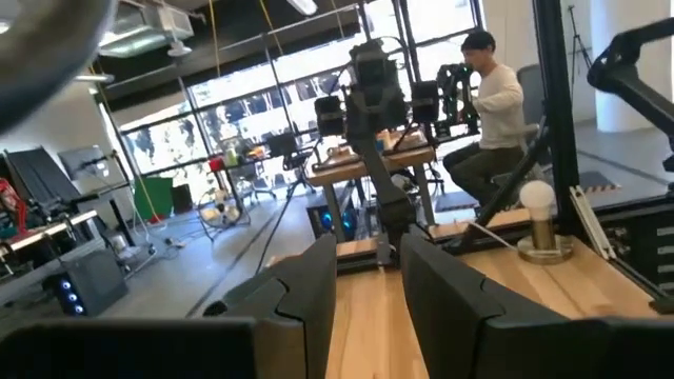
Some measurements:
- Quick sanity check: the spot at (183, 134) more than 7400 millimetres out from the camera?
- No
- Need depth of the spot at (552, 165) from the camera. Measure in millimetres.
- About 704 millimetres from the camera.
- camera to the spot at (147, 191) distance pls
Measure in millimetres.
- About 4418 millimetres from the camera.
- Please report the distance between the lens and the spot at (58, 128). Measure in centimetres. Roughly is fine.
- 422 centimetres.
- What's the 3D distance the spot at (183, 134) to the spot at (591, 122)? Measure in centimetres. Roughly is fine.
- Around 537 centimetres, point to point.
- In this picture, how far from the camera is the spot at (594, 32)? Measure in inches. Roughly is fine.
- Roughly 148 inches.
